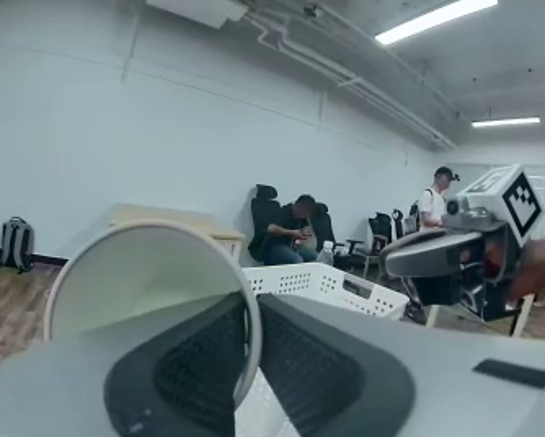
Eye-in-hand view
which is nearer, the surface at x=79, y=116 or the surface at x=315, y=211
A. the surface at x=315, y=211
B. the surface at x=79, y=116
B
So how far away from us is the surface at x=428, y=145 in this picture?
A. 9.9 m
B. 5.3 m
B
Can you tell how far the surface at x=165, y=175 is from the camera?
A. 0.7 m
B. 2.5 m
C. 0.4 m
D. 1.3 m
B
